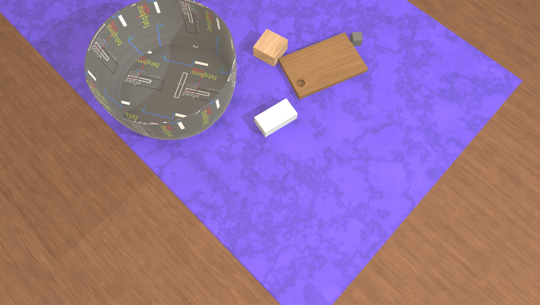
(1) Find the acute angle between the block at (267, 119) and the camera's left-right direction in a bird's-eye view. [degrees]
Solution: 33°
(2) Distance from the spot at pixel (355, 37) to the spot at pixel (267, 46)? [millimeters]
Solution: 185 mm
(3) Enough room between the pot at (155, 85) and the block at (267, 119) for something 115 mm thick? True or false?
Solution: False
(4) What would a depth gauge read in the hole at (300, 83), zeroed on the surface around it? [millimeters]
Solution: 7 mm
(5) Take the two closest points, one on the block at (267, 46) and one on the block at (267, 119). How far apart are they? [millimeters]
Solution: 88 mm
